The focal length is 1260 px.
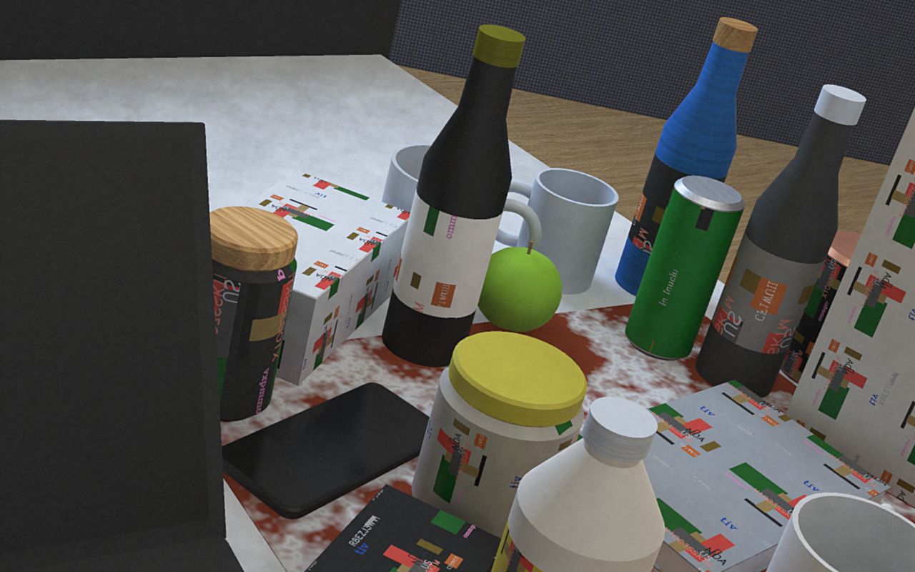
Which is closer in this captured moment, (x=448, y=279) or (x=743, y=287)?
(x=448, y=279)

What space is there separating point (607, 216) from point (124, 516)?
498 mm

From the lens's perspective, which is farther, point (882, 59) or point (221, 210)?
point (882, 59)

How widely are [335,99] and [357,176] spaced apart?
0.185 m

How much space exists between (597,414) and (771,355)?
0.415 meters

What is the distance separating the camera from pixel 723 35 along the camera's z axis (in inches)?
37.68

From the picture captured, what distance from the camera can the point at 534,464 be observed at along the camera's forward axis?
681 millimetres

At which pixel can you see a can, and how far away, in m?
[684, 267], 0.917 m

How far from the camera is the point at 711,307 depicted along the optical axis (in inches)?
41.75

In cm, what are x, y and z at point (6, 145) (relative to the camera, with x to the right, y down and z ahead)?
(-21.2, -6.6, 59.4)

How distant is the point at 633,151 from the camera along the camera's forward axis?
3.190m

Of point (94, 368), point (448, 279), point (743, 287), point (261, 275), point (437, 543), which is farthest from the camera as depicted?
point (743, 287)

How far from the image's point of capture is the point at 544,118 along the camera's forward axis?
3253mm

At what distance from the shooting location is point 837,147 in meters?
0.859

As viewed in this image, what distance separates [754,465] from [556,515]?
1.027 feet

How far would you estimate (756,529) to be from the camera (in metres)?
0.755

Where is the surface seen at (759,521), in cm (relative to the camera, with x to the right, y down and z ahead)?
(18.2, 14.2, 76.3)

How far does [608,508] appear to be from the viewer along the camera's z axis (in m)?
0.539
